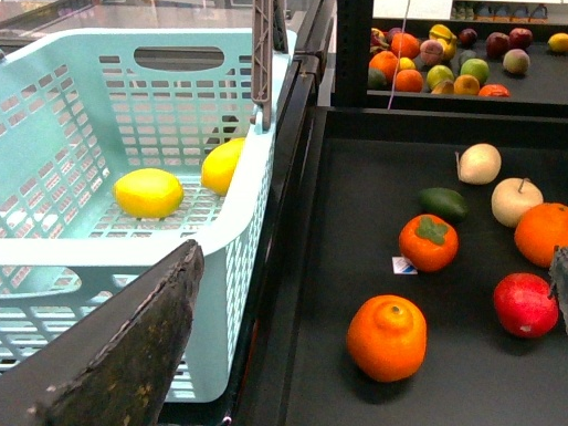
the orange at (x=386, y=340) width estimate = 90 mm
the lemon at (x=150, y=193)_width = 75 mm
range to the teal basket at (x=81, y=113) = 514 mm
